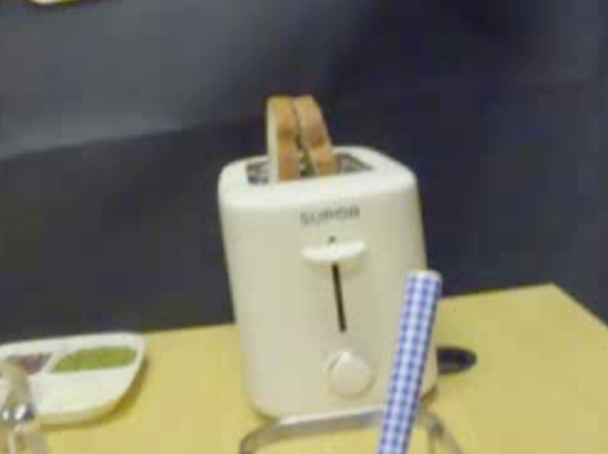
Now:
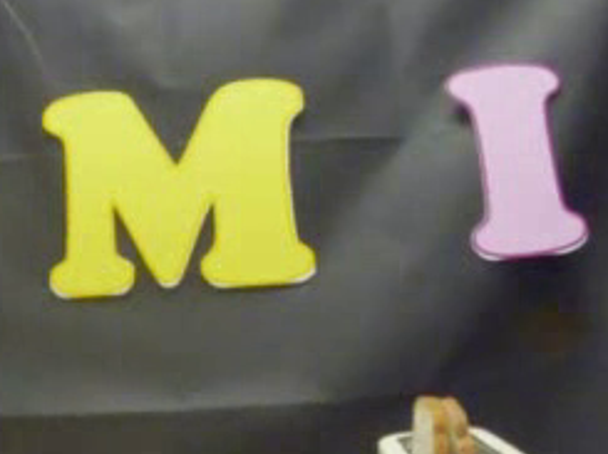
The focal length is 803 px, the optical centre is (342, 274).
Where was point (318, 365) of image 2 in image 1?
[168, 86]
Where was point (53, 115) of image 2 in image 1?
out of view
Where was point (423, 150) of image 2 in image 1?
out of view
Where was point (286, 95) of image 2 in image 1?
out of view
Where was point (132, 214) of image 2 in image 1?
out of view
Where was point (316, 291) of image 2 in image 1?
out of view
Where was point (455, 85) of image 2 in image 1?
out of view
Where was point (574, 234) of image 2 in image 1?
out of view
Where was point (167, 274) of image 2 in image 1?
out of view
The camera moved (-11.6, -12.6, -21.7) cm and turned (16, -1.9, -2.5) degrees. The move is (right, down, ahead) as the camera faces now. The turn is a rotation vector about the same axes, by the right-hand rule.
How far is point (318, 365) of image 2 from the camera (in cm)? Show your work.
Same point in image 1: (168, 86)
Lens distortion: too large to triangulate
Depth: about 100.4 cm
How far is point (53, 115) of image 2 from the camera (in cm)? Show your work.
Same point in image 1: out of view, so can't triangulate
Depth: about 100.3 cm
